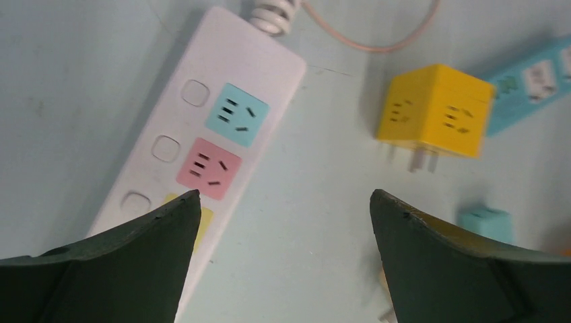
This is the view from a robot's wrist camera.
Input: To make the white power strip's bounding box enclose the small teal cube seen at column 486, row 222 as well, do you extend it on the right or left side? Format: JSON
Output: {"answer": "right"}
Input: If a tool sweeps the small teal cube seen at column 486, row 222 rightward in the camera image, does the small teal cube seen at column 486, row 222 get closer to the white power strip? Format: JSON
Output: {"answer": "no"}
